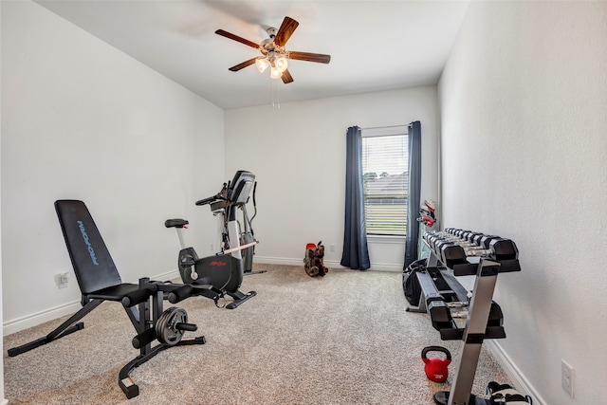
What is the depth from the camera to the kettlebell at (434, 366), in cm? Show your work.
Edge pixels: (437, 345), (437, 383)
Real size parallel to the image plane: about 21.1 cm
Apparent size = 383 - 345 = 38 px
Focal length: about 270 px
Distance = focal length * real size / apparent size = 270 * 21.1 / 38 = 149.9 cm
